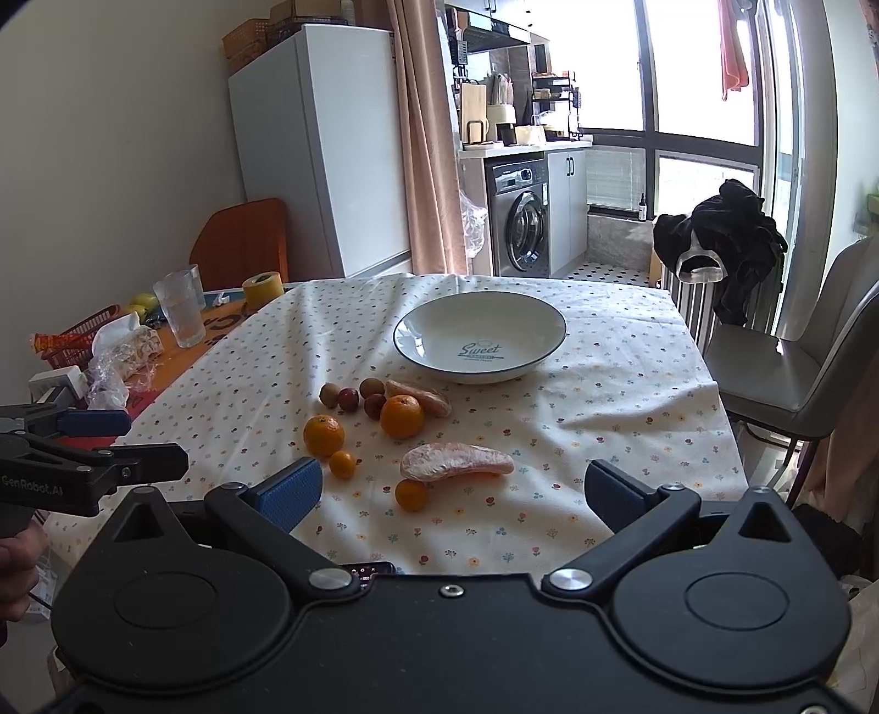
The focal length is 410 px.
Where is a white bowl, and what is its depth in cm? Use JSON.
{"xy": [468, 338], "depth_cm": 53.7}
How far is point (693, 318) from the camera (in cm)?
126.8
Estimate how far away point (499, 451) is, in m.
0.340
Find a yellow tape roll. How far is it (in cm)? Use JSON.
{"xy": [261, 288], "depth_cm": 73.1}
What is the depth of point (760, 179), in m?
1.928
